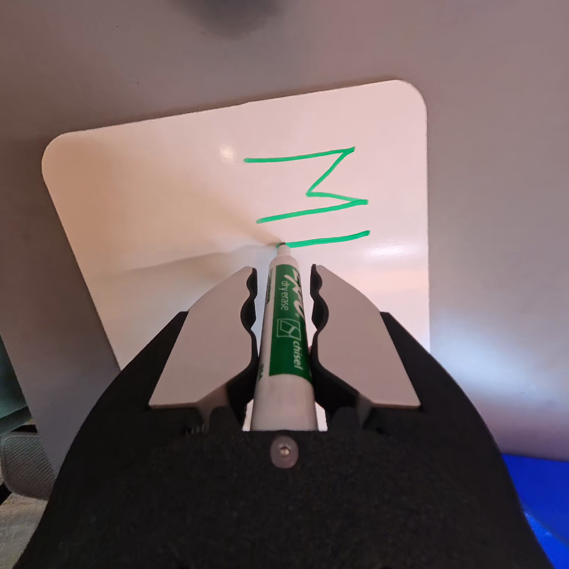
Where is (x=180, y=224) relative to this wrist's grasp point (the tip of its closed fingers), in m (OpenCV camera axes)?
(-0.066, -0.030, 0.008)

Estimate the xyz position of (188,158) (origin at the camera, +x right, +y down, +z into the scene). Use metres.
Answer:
(-0.058, -0.076, 0.144)

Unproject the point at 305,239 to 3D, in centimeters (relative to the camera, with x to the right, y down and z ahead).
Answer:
(1.4, -3.1, 16.2)

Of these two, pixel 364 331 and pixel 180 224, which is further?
pixel 180 224

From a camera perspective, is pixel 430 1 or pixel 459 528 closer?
pixel 459 528

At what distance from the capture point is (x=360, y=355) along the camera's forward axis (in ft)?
0.248

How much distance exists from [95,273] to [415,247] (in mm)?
218

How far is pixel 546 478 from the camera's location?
0.203 metres

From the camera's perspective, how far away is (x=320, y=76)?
0.140 metres

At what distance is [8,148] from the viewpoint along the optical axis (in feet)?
0.441

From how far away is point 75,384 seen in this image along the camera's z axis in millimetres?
171

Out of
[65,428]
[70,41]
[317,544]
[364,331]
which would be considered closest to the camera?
[317,544]

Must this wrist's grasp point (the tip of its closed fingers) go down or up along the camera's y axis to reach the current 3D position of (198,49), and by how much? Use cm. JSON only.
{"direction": "up", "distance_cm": 12.2}

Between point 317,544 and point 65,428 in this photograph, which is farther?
point 65,428

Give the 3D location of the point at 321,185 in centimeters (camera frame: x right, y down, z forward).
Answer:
(2.4, -6.4, 15.5)

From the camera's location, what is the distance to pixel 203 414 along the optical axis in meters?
0.063

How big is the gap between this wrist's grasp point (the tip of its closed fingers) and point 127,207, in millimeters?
104

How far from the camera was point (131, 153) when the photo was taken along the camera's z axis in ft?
0.460

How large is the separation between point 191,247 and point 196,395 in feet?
0.370

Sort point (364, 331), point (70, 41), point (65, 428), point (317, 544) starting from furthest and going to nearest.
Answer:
point (65, 428)
point (70, 41)
point (364, 331)
point (317, 544)

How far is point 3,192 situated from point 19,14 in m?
0.090

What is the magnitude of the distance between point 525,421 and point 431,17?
324mm

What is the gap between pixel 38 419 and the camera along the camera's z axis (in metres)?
0.175

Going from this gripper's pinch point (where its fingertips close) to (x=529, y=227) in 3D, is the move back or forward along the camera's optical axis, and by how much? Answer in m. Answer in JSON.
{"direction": "forward", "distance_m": 0.031}

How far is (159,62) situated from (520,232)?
261 mm

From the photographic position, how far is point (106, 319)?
162 mm

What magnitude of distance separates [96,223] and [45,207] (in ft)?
0.094
